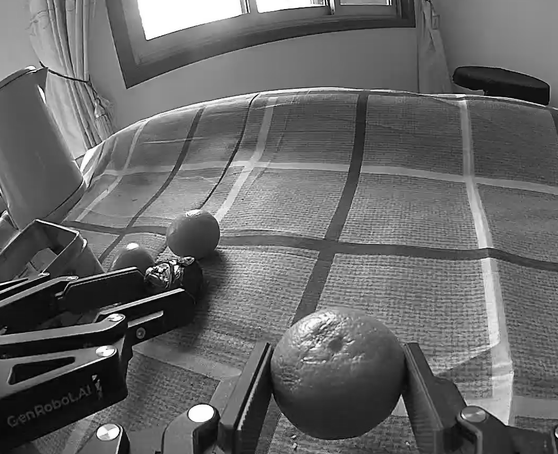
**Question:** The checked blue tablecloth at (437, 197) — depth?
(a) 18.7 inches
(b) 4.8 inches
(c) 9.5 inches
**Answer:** c

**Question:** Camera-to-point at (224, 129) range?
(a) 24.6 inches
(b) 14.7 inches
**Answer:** b

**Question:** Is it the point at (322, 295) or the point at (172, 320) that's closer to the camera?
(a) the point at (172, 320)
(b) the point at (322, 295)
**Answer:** a

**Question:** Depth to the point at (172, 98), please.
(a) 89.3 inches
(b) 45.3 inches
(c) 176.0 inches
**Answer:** b

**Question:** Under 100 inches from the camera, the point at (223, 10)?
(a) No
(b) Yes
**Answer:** b

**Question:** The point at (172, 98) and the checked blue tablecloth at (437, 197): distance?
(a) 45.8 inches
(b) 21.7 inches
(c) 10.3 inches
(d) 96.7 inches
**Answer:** a

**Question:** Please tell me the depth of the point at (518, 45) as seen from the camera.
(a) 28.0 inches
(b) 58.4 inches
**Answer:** b

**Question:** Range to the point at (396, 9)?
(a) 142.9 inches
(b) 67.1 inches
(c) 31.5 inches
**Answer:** b

